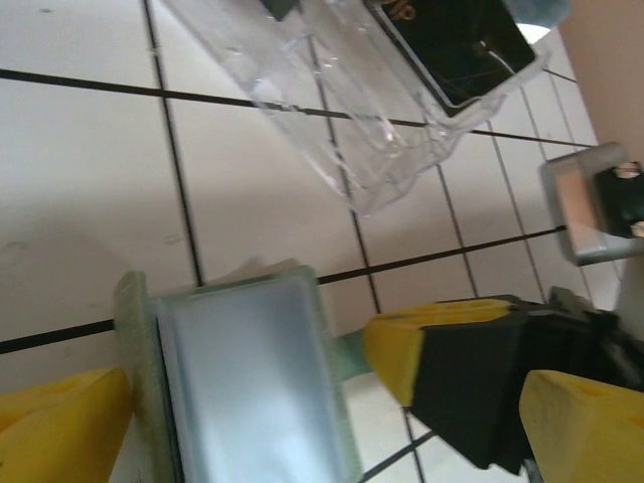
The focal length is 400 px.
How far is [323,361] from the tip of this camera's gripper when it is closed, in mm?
86

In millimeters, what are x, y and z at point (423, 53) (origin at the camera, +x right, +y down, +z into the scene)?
(56, -104, 217)

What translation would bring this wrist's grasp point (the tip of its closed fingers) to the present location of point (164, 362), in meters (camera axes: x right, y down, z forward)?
(-0.058, 0.009, 0.052)

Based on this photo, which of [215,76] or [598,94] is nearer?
[215,76]

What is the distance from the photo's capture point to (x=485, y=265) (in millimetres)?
307

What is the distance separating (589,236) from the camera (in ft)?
0.46

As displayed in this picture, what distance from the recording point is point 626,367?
12.5 centimetres

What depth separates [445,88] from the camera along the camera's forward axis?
0.732 feet

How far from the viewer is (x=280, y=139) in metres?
0.22

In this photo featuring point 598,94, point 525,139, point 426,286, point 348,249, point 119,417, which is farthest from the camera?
point 598,94

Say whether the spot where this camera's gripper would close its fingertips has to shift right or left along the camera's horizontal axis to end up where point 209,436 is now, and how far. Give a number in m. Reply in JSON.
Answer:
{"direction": "left", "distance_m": 0.042}

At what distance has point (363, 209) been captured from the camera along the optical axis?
0.24 metres

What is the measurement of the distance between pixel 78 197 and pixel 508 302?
18.3cm

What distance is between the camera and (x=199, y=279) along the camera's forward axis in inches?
6.81

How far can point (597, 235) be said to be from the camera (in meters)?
0.14

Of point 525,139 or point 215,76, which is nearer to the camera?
point 215,76

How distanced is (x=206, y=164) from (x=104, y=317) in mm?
81

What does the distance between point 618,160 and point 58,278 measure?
0.20 m

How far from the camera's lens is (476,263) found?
0.30 meters

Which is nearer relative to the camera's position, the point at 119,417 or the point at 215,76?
the point at 119,417

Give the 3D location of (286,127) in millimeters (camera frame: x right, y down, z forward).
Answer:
(-19, -65, 223)

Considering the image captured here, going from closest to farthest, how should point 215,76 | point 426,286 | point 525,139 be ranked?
point 215,76
point 426,286
point 525,139

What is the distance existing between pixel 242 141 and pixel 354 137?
81 mm

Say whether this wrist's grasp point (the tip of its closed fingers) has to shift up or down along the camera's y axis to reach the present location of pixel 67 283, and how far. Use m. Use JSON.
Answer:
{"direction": "up", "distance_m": 0.020}

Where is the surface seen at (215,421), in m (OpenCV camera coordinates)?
(-0.039, 0.066, 0.148)

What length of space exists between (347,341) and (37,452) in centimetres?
15.7

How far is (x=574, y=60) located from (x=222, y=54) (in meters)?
0.59
